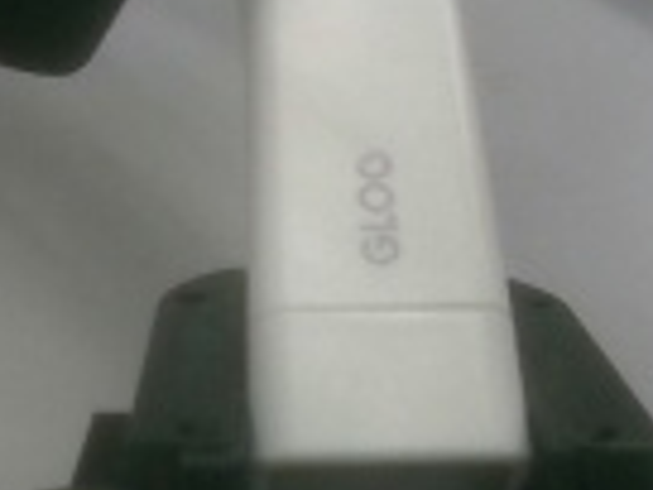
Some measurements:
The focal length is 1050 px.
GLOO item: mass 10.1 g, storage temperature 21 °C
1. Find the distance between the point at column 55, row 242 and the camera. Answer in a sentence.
The z-distance from the camera to the point at column 55, row 242 is 0.17 m.
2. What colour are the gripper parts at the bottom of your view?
dark grey or black
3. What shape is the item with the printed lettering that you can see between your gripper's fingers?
long and rectangular
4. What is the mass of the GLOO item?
10.1 g
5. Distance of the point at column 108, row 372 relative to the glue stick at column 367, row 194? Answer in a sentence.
The segment joining the glue stick at column 367, row 194 and the point at column 108, row 372 has a length of 0.09 m.
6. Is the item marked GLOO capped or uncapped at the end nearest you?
It looks capped, with a seam where the end piece meets the body.
